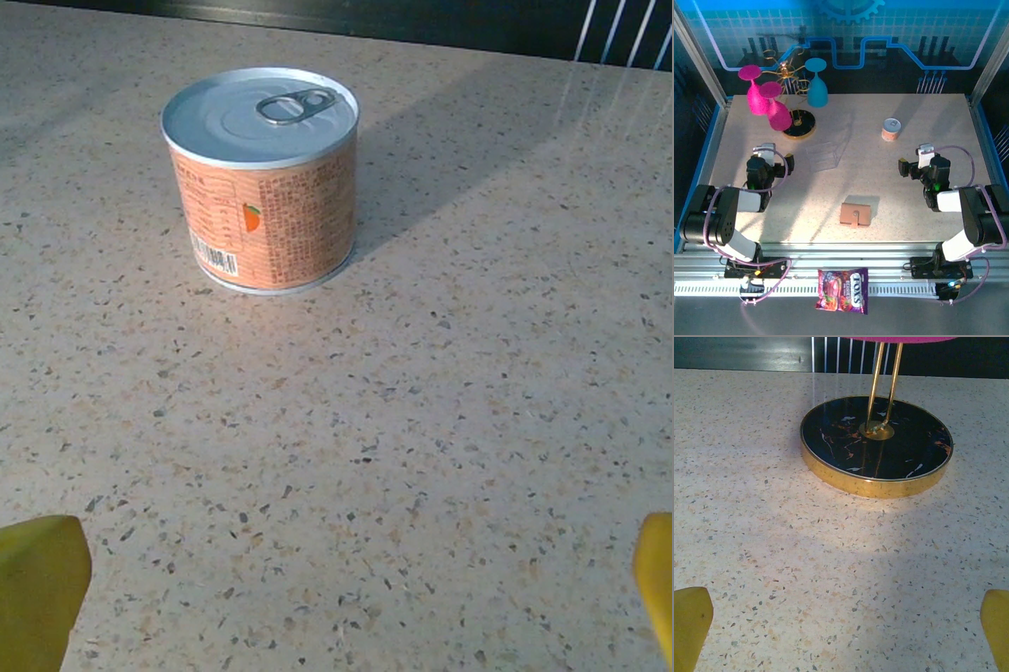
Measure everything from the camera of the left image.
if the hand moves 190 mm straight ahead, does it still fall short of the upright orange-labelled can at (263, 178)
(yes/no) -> No
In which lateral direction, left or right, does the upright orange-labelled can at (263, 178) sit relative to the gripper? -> Left, I think.
